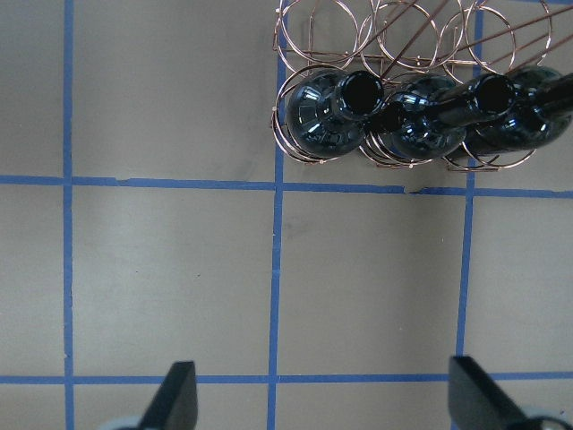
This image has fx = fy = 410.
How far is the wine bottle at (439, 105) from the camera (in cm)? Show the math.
Actual span ≈ 6.1 cm
Edge pixels: (418, 76), (463, 138)
Span in pixels = √((463 - 418)² + (138 - 76)²) = 77 px
Depth = focal length · actual span / span in pixels = 410 · 6.1 / 77 = 32.5 cm
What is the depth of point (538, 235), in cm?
52.6
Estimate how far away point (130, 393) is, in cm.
50.3
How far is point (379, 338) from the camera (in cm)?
52.1
